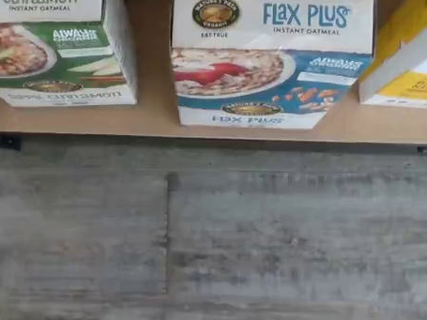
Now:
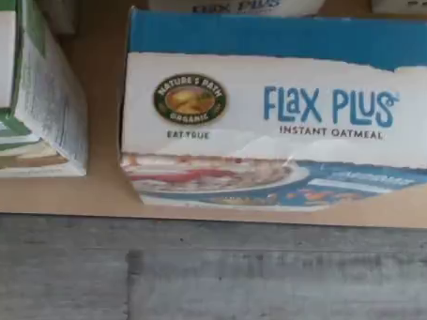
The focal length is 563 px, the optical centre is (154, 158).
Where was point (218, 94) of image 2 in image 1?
[234, 9]
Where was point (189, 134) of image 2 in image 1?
[215, 34]
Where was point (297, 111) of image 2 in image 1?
[284, 18]
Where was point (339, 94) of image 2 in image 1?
[312, 7]
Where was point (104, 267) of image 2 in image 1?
[148, 186]
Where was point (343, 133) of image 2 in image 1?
[314, 31]
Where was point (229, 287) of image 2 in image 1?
[248, 200]
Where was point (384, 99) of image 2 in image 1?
[341, 10]
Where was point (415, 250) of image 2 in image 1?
[399, 170]
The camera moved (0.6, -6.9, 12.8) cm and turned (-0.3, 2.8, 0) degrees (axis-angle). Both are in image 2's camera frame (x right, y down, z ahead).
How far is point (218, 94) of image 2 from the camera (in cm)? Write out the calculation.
Same point in image 1: (234, 9)
Lens distortion: small
With the camera's turn undone = (234, 9) rotated by (0.3, -2.8, 0) degrees = (206, 7)
Shift in y = 7 - 94 = -87 px
Pixels from centre = 7 - 158 = -151 px
Depth = (focal length * move down - pixels from centre * move ahead) / shift = (563 * (-6.9) - (-151) * 12.8) / (-87) = (-3884.7 - (-1932.8)) / (-87) = -1951.9 / (-87) = 22.4 cm
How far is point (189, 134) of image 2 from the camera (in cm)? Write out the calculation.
Same point in image 1: (215, 34)
Lens distortion: small
With the camera's turn undone = (215, 34) rotated by (0.3, -2.8, 0) degrees = (187, 31)
Shift in y = 31 - 134 = -103 px
Pixels from centre = 31 - 158 = -127 px
Depth = (focal length * move down - pixels from centre * move ahead) / shift = (563 * (-6.9) - (-127) * 12.8) / (-103) = (-3884.7 - (-1625.6)) / (-103) = -2259.1 / (-103) = 21.9 cm
